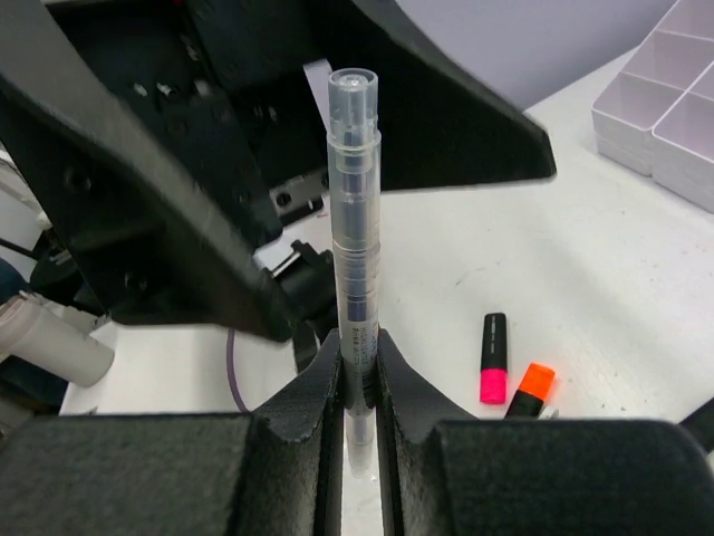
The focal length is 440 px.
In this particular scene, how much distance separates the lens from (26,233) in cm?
183.3

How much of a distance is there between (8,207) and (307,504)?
7.627 feet

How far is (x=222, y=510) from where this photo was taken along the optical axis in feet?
0.099

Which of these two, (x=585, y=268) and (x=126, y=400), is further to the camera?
(x=126, y=400)

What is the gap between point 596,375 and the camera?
41.7 centimetres

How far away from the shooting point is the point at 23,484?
0.103 ft

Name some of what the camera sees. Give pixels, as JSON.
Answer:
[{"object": "clear pen", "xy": [355, 223]}]

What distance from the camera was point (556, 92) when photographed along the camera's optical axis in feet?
2.483

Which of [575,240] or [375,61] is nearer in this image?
[375,61]

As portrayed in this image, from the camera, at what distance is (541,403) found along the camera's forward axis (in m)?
0.411

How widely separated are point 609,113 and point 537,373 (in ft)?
1.147

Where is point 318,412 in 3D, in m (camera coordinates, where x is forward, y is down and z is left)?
(0.079, 0.025, 0.009)

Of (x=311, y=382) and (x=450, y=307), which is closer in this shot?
(x=311, y=382)

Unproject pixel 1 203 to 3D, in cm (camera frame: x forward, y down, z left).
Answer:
(180.4, -29.5, 151.6)

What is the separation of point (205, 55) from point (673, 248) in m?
0.496

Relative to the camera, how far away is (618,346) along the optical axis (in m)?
0.424

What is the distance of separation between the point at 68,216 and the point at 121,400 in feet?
2.399

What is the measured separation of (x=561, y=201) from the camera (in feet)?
1.855
